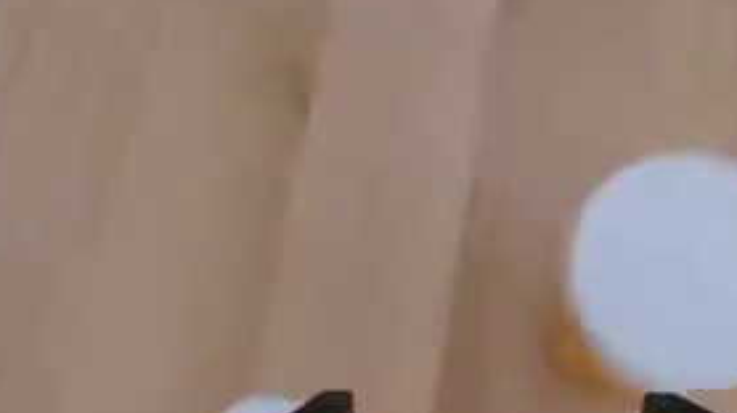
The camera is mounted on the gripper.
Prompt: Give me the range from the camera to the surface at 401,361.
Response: 0.215 m.

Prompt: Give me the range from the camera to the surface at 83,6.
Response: 0.256 m.

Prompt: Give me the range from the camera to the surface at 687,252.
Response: 0.153 m.

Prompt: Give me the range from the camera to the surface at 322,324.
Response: 0.219 m.

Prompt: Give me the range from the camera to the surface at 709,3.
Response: 0.241 m.

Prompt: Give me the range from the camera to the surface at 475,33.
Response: 0.244 m.

